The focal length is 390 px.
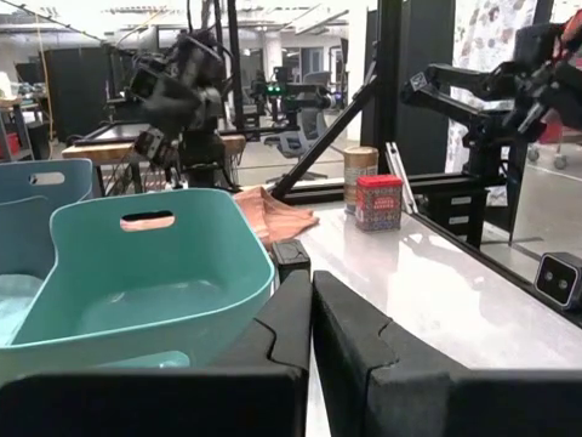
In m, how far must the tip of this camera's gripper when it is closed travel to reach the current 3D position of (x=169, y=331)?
0.131

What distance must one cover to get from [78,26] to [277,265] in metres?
5.448

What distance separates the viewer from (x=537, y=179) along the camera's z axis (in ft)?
12.756

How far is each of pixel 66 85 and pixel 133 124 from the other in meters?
3.528

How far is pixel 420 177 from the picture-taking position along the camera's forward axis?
0.835m

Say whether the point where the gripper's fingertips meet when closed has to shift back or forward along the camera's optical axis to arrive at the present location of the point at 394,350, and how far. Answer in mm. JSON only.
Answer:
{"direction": "back", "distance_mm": 47}

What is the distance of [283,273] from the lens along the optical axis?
0.397 meters

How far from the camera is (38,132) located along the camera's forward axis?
5.189 meters

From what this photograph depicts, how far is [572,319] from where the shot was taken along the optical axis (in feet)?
1.292

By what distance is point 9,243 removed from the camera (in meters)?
0.450

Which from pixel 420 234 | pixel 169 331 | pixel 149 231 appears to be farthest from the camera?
pixel 420 234

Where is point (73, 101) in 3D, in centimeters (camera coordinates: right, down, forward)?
(-301.7, -162.1, 531.9)

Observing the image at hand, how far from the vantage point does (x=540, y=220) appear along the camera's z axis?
2.923m

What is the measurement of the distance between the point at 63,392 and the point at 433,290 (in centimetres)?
46.8

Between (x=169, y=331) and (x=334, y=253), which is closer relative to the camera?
(x=169, y=331)

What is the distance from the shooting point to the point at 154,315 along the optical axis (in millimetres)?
412

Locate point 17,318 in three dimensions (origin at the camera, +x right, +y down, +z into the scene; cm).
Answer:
(-29.5, 10.8, 40.8)

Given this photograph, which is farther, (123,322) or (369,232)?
(369,232)

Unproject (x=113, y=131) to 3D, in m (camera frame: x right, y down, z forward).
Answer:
(-1.019, -0.497, 2.214)

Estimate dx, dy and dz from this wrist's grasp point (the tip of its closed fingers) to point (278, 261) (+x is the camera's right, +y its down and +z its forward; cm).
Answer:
(-2.0, 2.4, 29.4)

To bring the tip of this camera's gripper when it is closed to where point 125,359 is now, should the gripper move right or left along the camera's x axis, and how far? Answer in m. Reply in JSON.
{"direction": "left", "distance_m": 0.096}

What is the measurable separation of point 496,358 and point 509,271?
0.177m

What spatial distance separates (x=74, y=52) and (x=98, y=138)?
4157 millimetres

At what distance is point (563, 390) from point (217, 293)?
1.413ft

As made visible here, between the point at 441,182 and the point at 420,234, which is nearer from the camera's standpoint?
the point at 420,234

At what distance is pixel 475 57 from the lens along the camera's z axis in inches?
109.52

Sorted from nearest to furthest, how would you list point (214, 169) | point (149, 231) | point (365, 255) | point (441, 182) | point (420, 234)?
point (149, 231)
point (365, 255)
point (420, 234)
point (214, 169)
point (441, 182)
